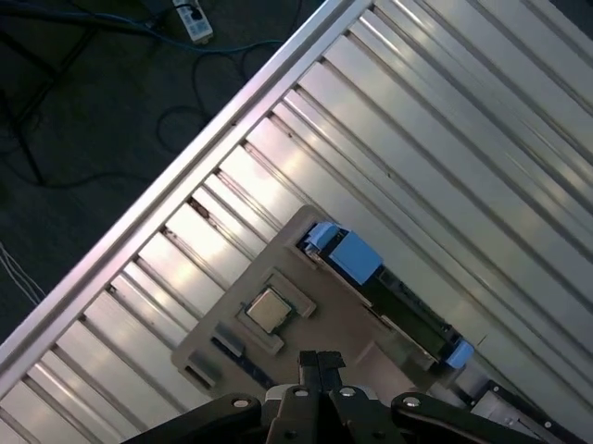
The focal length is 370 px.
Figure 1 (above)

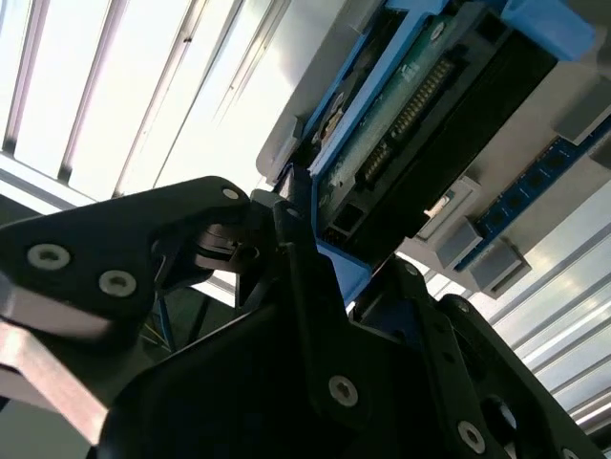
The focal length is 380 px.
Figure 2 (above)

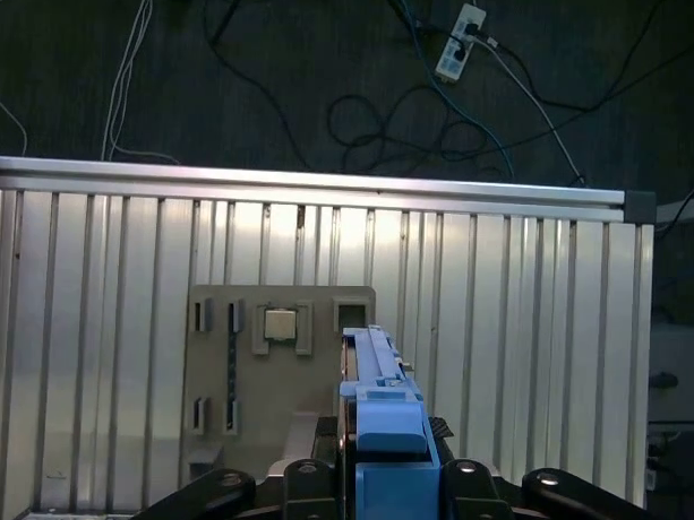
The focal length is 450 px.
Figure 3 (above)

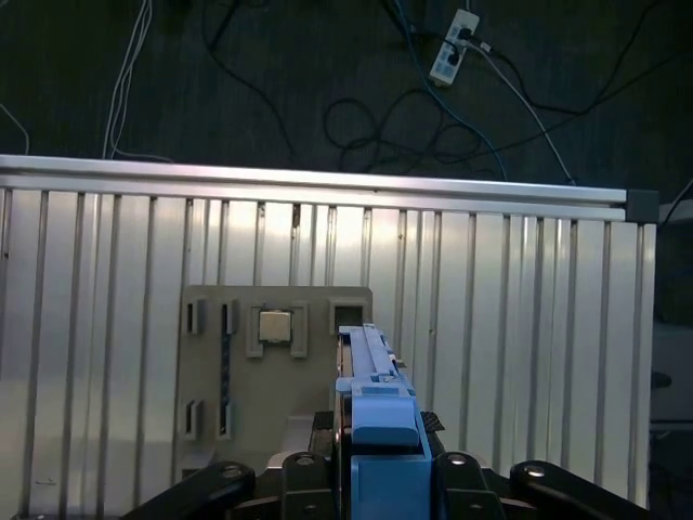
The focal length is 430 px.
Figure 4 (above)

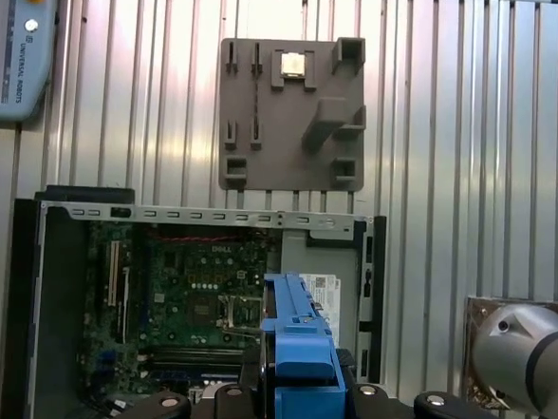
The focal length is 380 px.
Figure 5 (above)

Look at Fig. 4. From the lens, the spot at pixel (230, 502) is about 0.100 meters away.
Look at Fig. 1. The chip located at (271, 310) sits 0.350 meters from the camera.
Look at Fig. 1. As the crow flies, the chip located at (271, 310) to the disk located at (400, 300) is 0.160 meters.
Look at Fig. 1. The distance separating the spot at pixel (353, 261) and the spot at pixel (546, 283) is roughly 0.286 meters.
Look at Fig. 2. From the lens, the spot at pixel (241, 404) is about 0.066 meters away.
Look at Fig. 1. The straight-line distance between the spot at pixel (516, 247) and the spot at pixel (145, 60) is 1.244 meters.
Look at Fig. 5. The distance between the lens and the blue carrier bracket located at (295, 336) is 0.135 meters.
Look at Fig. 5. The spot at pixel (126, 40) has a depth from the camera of 0.545 meters.
